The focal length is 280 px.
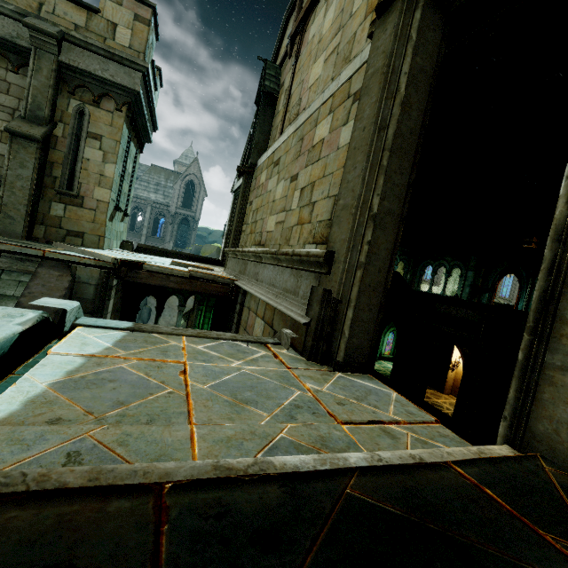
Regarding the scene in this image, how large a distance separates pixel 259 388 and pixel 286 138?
23.2 ft

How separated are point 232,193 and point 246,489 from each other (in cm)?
1515

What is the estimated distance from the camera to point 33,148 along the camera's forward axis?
21.7 ft

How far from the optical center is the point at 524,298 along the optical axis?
13008mm

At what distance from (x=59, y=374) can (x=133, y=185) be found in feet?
34.6

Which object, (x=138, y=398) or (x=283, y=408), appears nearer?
(x=138, y=398)

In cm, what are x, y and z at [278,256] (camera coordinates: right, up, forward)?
(-10, 47, 491)

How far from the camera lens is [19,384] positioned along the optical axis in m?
1.75

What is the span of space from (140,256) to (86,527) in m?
8.41

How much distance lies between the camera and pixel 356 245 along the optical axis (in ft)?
10.7

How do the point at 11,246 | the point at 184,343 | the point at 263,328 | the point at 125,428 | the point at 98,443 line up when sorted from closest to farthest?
1. the point at 98,443
2. the point at 125,428
3. the point at 184,343
4. the point at 263,328
5. the point at 11,246

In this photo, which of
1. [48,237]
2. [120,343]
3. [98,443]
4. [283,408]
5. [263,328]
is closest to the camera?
[98,443]

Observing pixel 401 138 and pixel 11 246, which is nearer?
pixel 401 138

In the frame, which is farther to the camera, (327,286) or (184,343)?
(327,286)

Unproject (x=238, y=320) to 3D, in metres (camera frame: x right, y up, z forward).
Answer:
(-1.04, -0.84, 6.47)

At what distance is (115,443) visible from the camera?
4.53ft

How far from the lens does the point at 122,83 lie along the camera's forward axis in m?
7.27

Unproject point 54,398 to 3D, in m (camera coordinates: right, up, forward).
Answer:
(-1.36, -0.68, 1.69)

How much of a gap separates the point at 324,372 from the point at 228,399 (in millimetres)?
1317

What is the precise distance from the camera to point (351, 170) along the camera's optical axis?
11.4 feet

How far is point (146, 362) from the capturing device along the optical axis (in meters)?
2.46

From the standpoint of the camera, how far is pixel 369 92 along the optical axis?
11.1ft

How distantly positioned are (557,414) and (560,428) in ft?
0.20
